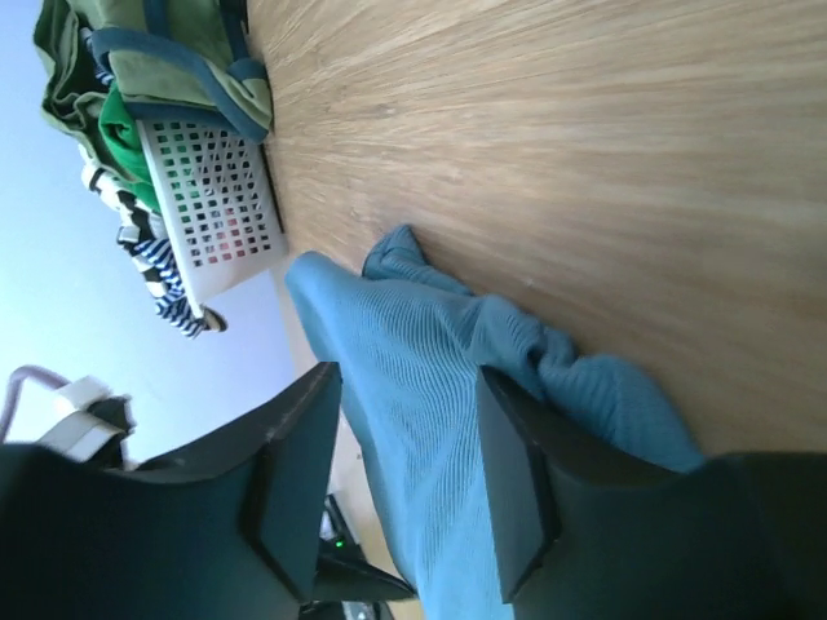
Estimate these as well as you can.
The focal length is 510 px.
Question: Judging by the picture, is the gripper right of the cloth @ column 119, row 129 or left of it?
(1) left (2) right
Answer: (2) right

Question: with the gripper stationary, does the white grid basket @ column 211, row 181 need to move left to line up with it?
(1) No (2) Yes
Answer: (1) No

